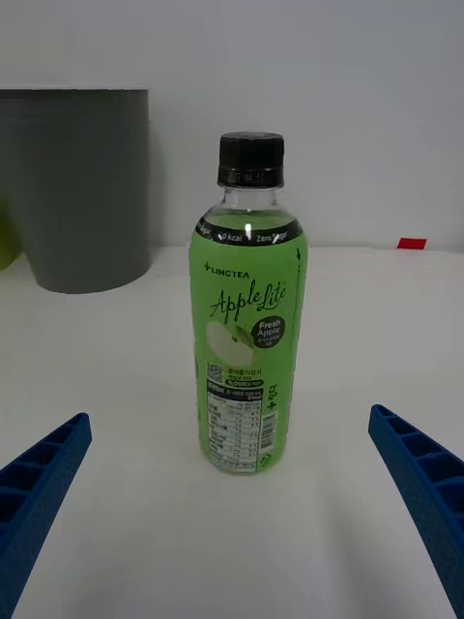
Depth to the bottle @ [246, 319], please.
roughly 0.185 m

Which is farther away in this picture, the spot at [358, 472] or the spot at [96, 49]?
the spot at [96, 49]

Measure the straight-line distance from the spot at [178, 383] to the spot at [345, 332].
roughly 0.186 m

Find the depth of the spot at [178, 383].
roughly 0.329 m

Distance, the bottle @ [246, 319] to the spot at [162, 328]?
roughly 0.234 m

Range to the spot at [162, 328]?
roughly 0.405 m

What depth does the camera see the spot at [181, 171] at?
roughly 0.564 m

